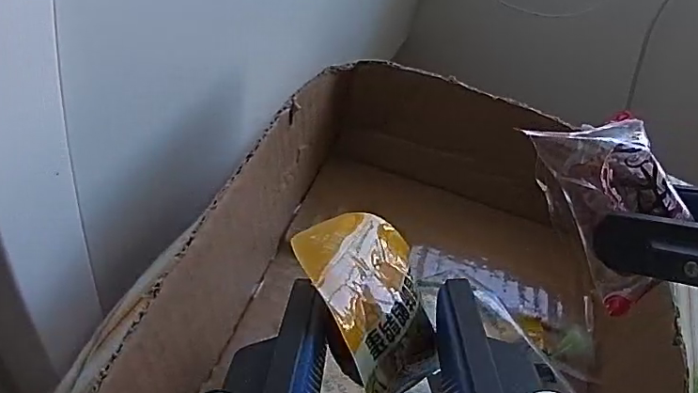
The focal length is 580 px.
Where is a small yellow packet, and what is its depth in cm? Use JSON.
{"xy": [353, 255], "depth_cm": 11.7}
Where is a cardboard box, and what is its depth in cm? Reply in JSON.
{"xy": [431, 153], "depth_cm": 30.9}
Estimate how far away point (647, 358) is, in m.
0.195
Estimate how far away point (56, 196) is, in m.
0.157
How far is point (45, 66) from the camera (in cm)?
13.5
